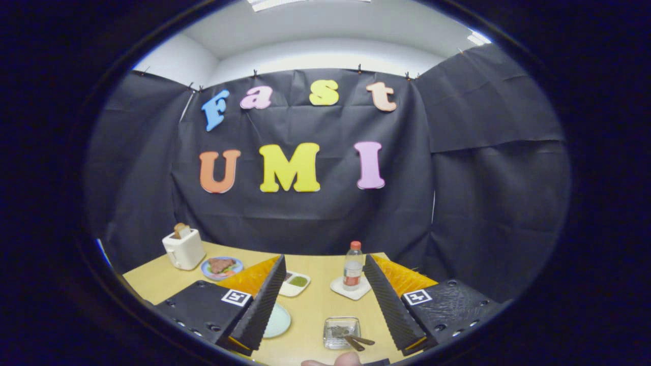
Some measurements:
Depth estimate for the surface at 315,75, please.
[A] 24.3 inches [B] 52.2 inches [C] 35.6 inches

[C]

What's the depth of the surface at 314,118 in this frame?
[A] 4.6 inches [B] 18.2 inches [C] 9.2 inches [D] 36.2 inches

[D]

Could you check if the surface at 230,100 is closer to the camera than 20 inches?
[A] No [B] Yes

[A]

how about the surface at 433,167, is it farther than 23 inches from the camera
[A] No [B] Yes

[B]

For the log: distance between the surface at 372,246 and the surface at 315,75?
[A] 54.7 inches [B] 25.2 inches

[A]

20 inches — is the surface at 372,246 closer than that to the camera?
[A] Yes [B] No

[B]

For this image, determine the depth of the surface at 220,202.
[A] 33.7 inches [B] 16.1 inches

[A]

